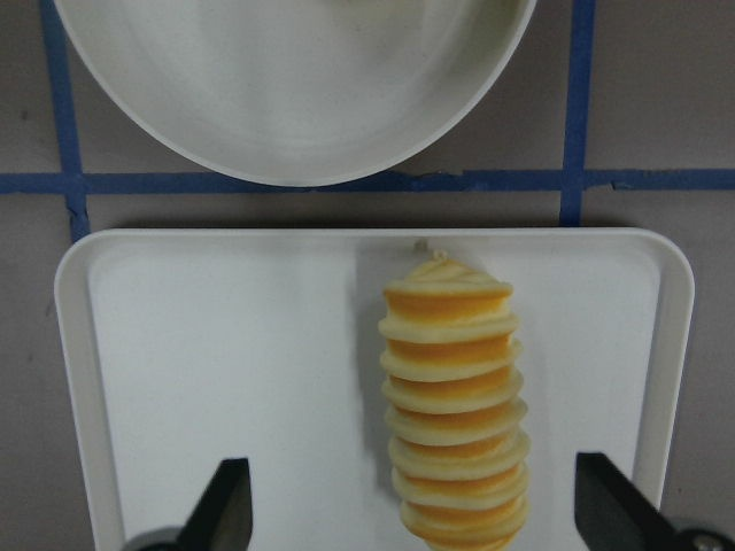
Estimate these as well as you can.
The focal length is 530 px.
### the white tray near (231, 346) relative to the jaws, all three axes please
left by 8.4 centimeters / up by 1.1 centimeters / forward by 11.7 centimeters

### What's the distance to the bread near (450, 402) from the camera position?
roughly 23.4 centimeters

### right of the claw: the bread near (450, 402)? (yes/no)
yes

